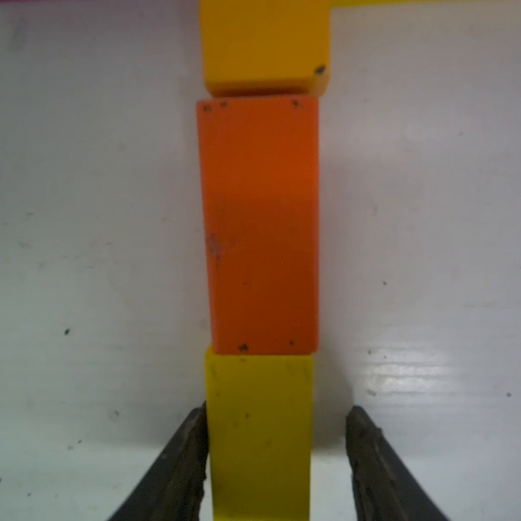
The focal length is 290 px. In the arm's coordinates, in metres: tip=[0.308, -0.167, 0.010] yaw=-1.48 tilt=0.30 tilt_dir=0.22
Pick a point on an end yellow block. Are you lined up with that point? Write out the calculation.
End yellow block: pixel (260, 433)
Where the gripper would land: (279, 422)
Offset right in the image ≈ -0.005 m
Offset up in the image ≈ 0.004 m
Image right, in the arm's axes = (cos(yaw), sin(yaw)) = (cos(-1.48), sin(-1.48)) = (0.091, -0.996)
Image up, in the arm's axes = (-sin(yaw), cos(yaw)) = (0.996, 0.091)
Move = offset right * image right + offset up * image up = -0.005 * (0.091, -0.996) + 0.004 * (0.996, 0.091) = (0.004, 0.005) m
New position = tip + move = (0.308, -0.167) + (0.004, 0.005) = (0.312, -0.162) m
Distance to move = sqrt(0.004^2 + 0.005^2) = 0.006 m
Lined up (within 0.02 m)? 0.006 < 0.02, so yes
